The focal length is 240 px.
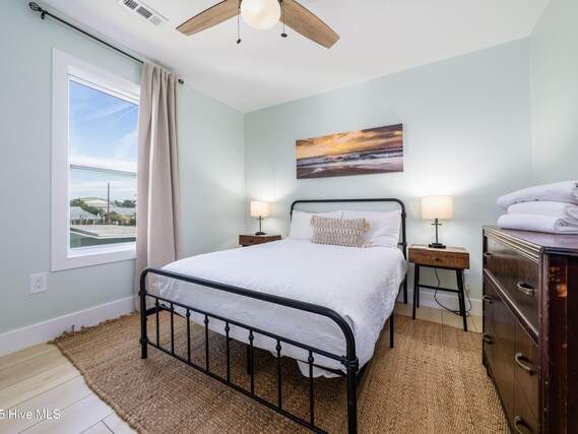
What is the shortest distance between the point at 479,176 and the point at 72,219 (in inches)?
154

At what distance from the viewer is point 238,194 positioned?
384cm

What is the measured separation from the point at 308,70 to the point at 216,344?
9.46 feet

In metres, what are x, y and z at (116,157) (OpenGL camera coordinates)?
(-1.79, 0.62, -2.55)

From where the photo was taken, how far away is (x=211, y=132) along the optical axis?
3404mm

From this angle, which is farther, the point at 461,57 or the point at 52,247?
the point at 461,57

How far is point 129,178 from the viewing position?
267 cm

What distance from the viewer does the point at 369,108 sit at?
293cm

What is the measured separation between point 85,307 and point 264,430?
2.00 metres

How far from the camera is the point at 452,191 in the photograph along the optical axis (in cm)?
250

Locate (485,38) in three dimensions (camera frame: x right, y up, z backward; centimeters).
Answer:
(182, 166, -222)

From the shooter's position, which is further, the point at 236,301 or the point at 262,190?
the point at 262,190

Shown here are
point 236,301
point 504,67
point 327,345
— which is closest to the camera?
point 327,345

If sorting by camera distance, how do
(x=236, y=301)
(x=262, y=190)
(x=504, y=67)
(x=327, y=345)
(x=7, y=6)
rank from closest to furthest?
(x=327, y=345) → (x=236, y=301) → (x=7, y=6) → (x=504, y=67) → (x=262, y=190)

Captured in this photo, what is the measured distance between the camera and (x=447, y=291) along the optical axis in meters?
2.43

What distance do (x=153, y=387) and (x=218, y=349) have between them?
0.47m

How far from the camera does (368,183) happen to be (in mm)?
2953

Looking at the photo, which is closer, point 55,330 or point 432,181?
point 55,330

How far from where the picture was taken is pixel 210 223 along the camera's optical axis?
339 centimetres

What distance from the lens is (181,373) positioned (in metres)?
1.54

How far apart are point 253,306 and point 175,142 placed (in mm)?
2268

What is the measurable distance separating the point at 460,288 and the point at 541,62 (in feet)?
6.56

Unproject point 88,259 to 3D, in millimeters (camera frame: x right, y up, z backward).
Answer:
(-1793, -382, -2205)
